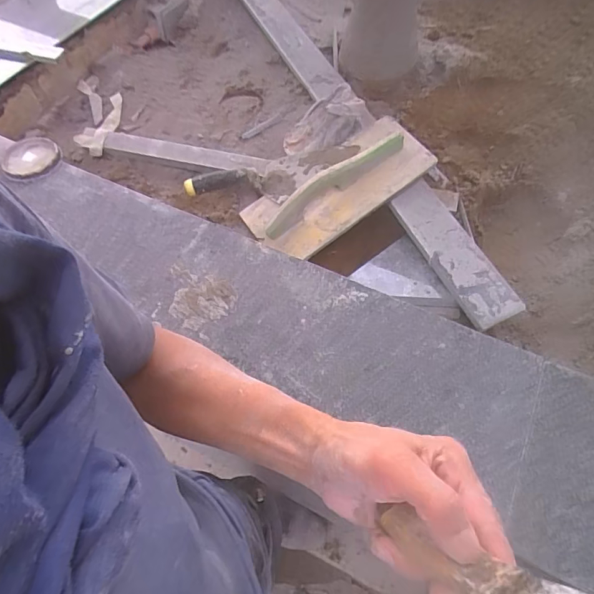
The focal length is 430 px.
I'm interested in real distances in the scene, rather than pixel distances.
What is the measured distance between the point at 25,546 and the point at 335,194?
0.696 meters

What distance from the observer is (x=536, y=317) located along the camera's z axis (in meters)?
0.681

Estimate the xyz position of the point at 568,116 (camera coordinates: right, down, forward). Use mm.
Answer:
(552, -365, 850)

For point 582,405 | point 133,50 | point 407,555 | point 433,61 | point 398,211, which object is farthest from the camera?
point 133,50

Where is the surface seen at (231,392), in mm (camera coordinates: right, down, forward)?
(-52, 78, 351)

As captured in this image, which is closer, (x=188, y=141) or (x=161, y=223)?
(x=161, y=223)

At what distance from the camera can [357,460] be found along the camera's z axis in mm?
254

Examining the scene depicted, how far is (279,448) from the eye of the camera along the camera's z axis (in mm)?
319

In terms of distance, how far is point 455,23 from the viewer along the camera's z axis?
3.579ft

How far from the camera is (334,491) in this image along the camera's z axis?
0.946 feet

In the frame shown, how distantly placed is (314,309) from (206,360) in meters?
0.210

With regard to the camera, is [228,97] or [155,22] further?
[155,22]

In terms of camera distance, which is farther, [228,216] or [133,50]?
[133,50]

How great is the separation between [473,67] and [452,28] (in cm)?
26.3

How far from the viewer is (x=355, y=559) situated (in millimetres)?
1288

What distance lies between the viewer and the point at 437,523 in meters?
0.225

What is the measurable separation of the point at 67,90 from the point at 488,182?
3.070 ft

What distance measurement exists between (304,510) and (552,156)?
112.8cm

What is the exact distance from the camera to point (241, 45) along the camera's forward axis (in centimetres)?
107.5

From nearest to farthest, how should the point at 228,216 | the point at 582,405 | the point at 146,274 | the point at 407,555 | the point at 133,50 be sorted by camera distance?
the point at 407,555, the point at 582,405, the point at 146,274, the point at 228,216, the point at 133,50

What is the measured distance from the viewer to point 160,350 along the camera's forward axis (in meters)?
0.384

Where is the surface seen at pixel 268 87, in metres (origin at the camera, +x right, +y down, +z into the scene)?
(-0.063, -0.479, 0.995)

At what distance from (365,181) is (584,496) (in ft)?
1.787
